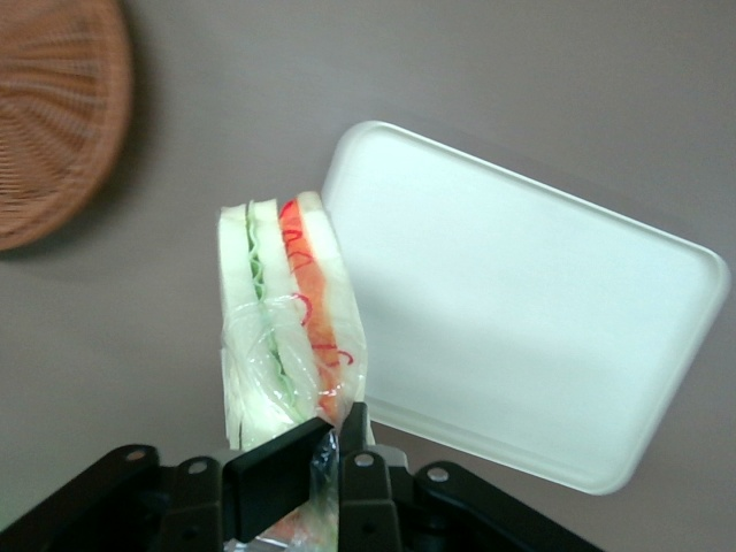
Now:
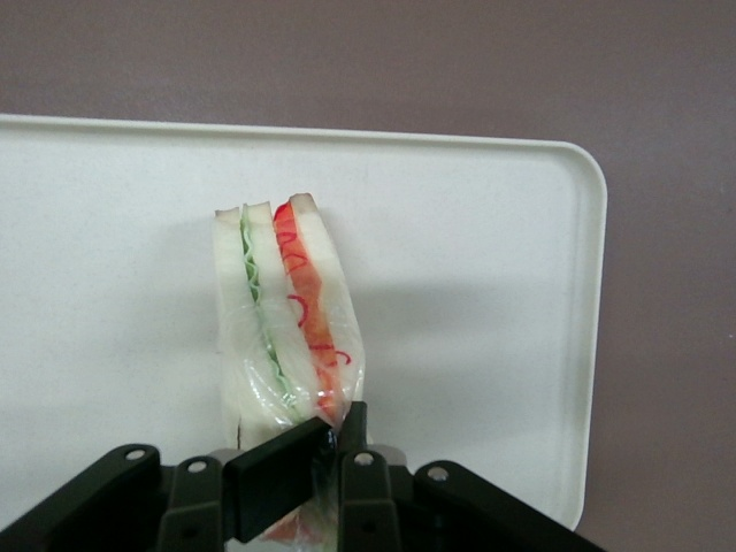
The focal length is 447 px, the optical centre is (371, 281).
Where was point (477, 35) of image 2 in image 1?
[690, 171]
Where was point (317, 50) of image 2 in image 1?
[593, 151]
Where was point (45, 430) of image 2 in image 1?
[371, 296]
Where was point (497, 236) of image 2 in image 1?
[650, 291]
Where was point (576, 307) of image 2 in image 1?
[681, 355]
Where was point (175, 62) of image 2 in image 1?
[517, 134]
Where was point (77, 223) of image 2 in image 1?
[434, 199]
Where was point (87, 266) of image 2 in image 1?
[429, 222]
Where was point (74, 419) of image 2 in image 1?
[386, 296]
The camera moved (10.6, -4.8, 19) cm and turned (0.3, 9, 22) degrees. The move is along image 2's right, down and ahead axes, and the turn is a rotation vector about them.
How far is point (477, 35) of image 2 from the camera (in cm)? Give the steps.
Same point in image 1: (690, 171)
Lens distortion: small
Without the rotation = (690, 171) rotated by (-0.3, -9, -22) degrees = (539, 93)
Parallax in x = 539 - 477 = 62 px
Pixels from centre = 539 - 371 = 168 px
Depth = (focal length * move right - pixels from centre * move ahead) / parallax = (447 * 10.6 - 168 * 19) / 62 = (4738.2 - 3192) / 62 = 1546.2 / 62 = 24.9 cm
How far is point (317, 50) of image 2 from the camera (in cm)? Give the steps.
Same point in image 1: (593, 151)
Lens distortion: small
Without the rotation = (593, 151) rotated by (-0.3, -9, -22) degrees = (453, 103)
Parallax in x = 453 - 317 = 136 px
Pixels from centre = 453 - 371 = 82 px
Depth = (focal length * move right - pixels from centre * move ahead) / parallax = (447 * 10.6 - 82 * 19) / 136 = (4738.2 - 1558) / 136 = 3180.2 / 136 = 23.4 cm
